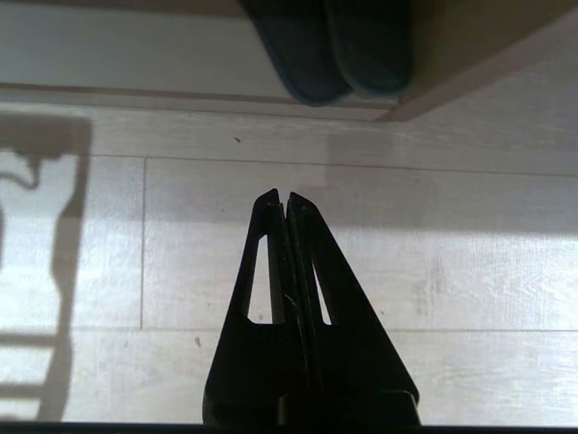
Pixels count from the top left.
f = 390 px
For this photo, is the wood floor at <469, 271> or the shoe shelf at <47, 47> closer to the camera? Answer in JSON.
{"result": "shoe shelf"}
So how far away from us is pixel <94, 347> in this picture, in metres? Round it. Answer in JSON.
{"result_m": 0.42}
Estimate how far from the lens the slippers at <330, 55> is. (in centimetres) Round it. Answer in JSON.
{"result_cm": 36}
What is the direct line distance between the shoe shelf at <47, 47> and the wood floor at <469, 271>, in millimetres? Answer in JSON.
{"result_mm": 529}
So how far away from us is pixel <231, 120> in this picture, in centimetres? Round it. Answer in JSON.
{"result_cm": 45}
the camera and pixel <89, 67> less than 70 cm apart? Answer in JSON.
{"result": true}
